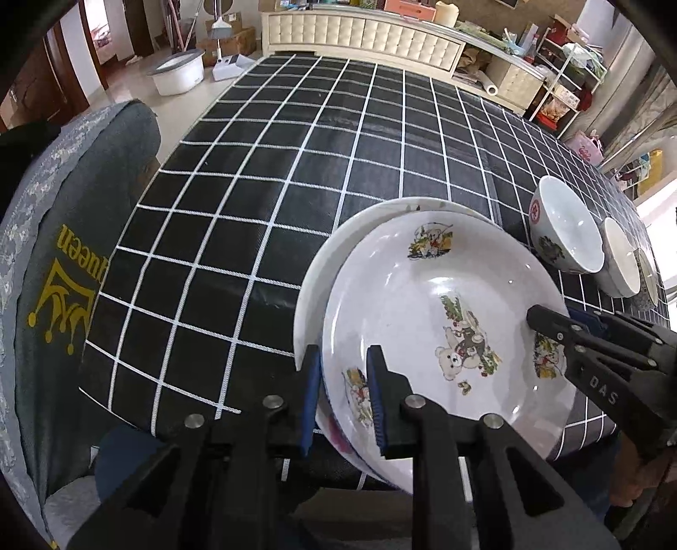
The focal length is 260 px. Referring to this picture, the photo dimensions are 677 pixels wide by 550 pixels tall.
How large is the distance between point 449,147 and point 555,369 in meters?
0.253

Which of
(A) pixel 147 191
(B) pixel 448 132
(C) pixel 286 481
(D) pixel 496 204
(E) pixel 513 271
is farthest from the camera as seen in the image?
(B) pixel 448 132

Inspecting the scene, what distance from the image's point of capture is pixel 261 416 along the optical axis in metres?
0.067

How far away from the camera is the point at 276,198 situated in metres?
0.201

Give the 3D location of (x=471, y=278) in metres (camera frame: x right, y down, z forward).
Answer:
(0.088, -0.003, 0.161)

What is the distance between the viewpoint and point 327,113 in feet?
0.828

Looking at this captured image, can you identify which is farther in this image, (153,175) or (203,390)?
(153,175)

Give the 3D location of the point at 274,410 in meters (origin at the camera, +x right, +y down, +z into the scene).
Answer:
(-0.020, 0.038, 0.070)

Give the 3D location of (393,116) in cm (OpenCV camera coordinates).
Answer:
(6.3, -20.3, 26.5)

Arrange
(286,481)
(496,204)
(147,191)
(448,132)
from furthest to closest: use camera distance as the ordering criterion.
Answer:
(448,132) > (496,204) > (147,191) > (286,481)

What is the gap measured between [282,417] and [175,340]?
0.127 metres

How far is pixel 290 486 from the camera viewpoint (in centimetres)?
12.6

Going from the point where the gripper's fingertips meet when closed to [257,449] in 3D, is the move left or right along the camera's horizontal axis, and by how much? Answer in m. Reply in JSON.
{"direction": "left", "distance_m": 0.022}

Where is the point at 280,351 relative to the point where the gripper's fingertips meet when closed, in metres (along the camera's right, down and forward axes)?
(-0.039, 0.009, 0.028)

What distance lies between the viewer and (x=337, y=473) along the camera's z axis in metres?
0.132

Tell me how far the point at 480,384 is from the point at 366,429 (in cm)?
8.8

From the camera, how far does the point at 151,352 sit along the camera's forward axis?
0.145 meters

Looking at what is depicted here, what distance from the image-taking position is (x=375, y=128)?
25.0 cm

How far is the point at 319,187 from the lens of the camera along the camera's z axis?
209mm

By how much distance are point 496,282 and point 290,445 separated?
0.163 metres

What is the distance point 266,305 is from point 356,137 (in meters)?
0.193

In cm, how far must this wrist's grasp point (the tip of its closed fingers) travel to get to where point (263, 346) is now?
5.8

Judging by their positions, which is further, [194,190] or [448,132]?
[448,132]

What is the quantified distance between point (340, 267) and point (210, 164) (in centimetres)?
18.4

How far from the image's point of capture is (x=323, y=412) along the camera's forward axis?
0.102m

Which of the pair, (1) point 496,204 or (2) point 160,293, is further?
(1) point 496,204

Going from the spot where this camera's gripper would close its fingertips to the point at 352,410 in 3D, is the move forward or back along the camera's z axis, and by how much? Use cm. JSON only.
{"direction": "back", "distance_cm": 3.1}
